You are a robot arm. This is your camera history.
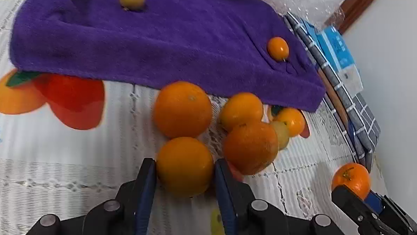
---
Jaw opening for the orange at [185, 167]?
The orange at [185, 167] measures 3.1 cm across.
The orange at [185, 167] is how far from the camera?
The camera is separated from the orange at [185, 167] by 10.9 cm.
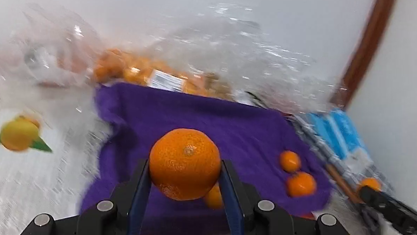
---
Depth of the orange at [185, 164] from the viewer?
The scene depth at the orange at [185, 164] is 10.5 cm.
